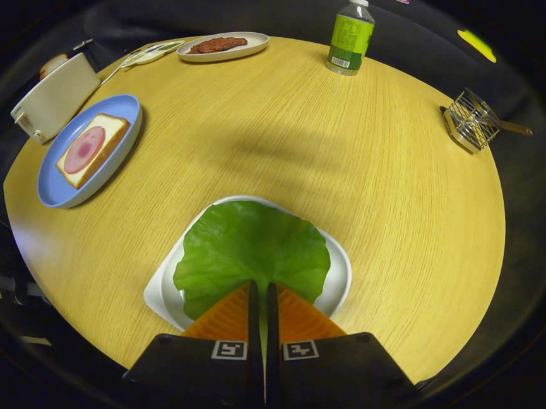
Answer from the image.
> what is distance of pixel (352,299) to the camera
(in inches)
6.1 in
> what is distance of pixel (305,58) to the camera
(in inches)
12.0 in
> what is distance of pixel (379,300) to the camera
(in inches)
6.0 in
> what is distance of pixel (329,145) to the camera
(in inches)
8.6 in
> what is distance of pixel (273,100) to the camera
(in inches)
9.8 in
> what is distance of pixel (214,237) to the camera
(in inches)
6.0 in
